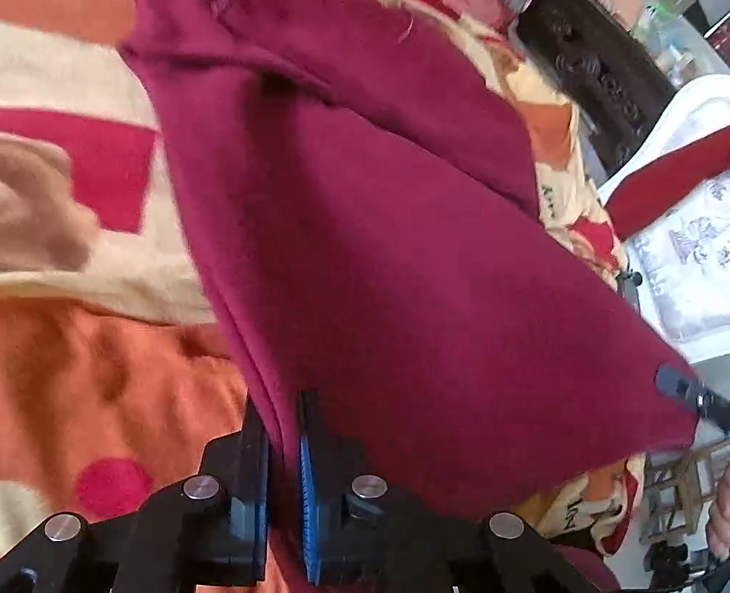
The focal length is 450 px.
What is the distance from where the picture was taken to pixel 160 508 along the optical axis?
68 millimetres

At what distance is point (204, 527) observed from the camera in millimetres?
70

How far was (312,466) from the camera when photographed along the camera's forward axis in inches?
3.45

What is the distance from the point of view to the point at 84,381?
15.7cm

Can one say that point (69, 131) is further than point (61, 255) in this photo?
Yes

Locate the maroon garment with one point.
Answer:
[394, 256]

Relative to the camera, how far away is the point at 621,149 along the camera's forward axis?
3.705 ft

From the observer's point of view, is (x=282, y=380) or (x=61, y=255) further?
(x=61, y=255)

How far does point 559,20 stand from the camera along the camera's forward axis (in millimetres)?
1206

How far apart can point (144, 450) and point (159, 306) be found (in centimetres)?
6.7

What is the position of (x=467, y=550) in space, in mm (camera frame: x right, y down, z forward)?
(21, 45, 70)

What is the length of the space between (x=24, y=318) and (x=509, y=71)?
82.5 centimetres

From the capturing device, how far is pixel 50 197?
176mm

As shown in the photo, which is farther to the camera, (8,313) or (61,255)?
(61,255)

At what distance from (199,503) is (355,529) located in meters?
0.029

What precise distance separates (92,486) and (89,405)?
0.113 feet

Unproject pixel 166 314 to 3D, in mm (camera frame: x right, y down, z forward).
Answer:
(-91, 8, 191)

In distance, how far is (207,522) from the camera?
0.071 metres
